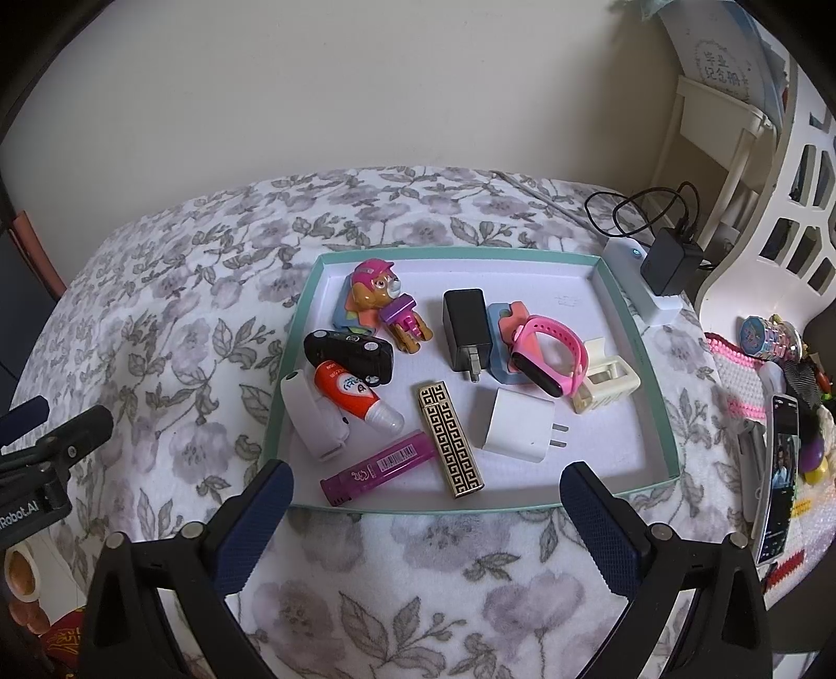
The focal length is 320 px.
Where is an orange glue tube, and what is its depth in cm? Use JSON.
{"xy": [346, 390], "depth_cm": 22.0}
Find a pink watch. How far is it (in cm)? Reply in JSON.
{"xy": [547, 378], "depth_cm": 20.2}
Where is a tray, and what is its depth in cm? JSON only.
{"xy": [625, 439], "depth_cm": 21.4}
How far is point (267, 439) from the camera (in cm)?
20.5
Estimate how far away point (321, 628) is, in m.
0.152
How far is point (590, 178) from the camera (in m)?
0.465
